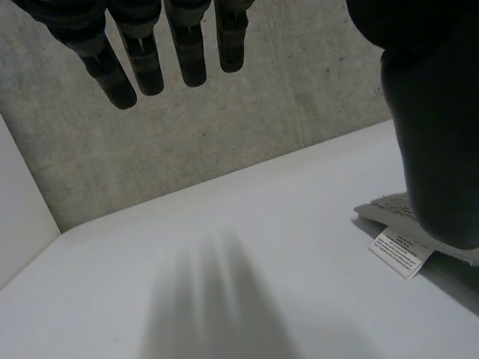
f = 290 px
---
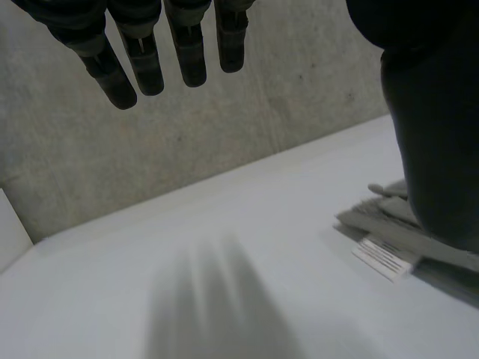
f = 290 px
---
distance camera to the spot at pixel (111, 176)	625 mm
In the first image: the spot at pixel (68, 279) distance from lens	393 mm
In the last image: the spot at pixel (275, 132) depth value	687 mm
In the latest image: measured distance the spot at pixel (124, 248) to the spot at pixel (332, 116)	544 mm
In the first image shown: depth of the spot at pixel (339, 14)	635 mm
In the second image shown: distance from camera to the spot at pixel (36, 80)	558 mm
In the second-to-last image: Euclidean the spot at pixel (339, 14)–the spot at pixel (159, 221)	574 mm
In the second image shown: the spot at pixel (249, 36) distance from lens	629 mm
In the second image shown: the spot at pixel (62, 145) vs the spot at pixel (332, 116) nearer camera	the spot at pixel (62, 145)
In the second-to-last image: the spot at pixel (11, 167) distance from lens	537 mm
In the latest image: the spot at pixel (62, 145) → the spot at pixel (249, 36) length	451 mm
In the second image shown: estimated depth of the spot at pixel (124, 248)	443 mm
